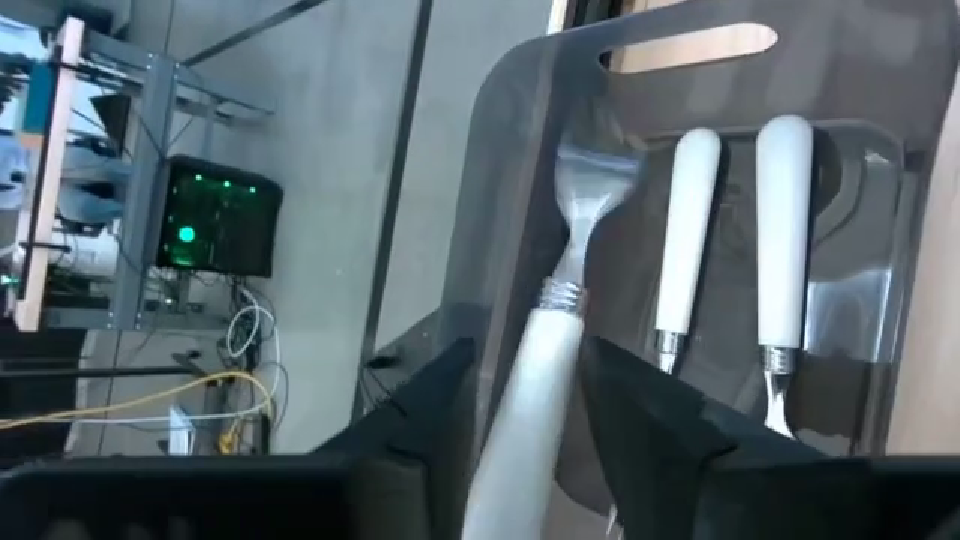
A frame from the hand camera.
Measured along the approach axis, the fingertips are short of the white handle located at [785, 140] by 8.2 centimetres.
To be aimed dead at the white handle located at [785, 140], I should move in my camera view up.
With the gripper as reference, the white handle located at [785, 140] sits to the right.
